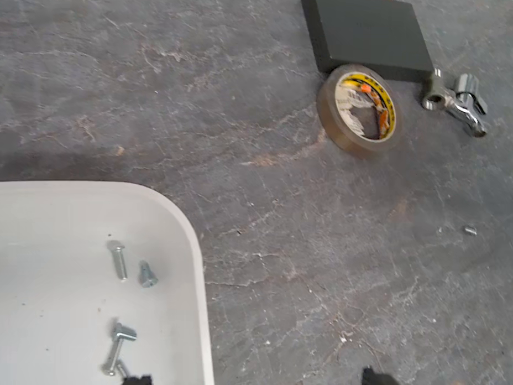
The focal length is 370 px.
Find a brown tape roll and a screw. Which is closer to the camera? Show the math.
Brown tape roll: pixel (352, 78), depth ≈ 41.2 cm
Screw: pixel (116, 246), depth ≈ 27.0 cm
Comparison: 27.0 < 41.2
Closer: screw
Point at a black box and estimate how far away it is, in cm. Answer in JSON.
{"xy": [363, 27], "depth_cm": 43.0}
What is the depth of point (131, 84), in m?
0.32
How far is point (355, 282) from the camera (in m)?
0.34
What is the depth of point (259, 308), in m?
0.30
